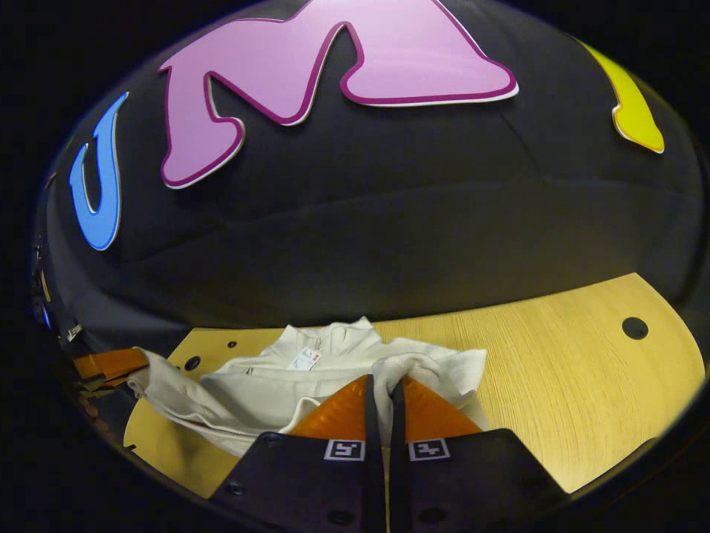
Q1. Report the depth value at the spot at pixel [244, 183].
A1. about 0.206 m

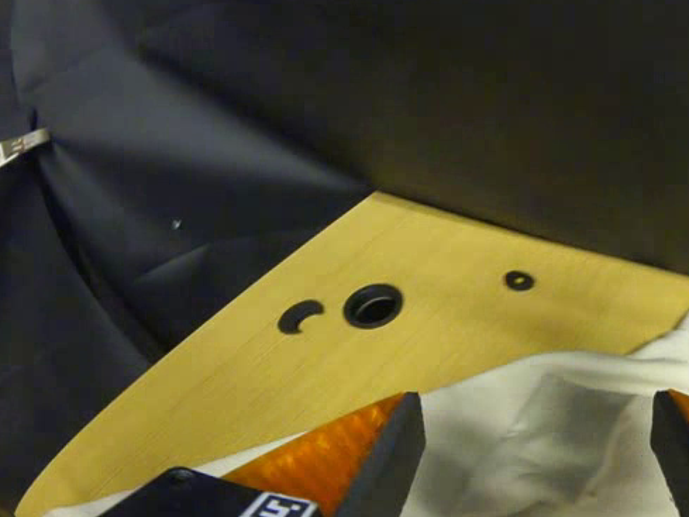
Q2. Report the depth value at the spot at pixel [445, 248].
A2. about 0.411 m

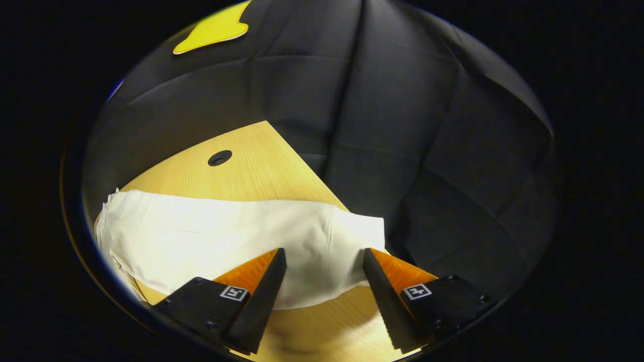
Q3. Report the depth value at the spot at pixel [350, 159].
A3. about 0.395 m

